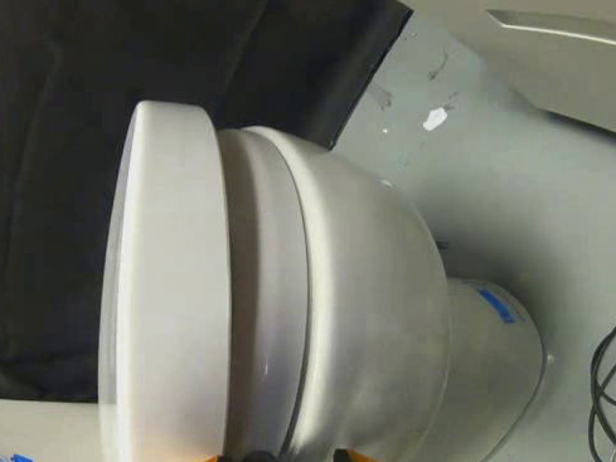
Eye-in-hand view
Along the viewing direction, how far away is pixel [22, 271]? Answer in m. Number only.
0.866
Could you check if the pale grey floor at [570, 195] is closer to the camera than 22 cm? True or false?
false
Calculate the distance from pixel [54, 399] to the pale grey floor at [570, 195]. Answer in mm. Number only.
1490
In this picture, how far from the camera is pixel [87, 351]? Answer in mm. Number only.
1095
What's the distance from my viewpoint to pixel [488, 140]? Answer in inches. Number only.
20.3
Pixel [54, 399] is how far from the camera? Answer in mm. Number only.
1079
